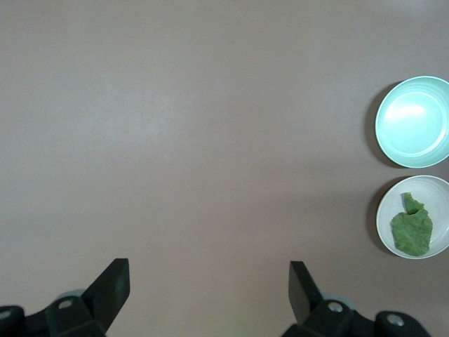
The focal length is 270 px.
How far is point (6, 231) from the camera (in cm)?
64.5
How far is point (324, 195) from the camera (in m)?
0.636
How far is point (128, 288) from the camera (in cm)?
14.8
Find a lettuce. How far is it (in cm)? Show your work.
Position in the image: (411, 225)
Opposite edges: (402, 251), (424, 206)
Span in pixels = sqrt((424 - 402)**2 + (251 - 206)**2) = 50 px
True span ~ 11.4 cm
Depth = focal length * true span / span in pixels = 270 * 11.4 / 50 = 61.6 cm
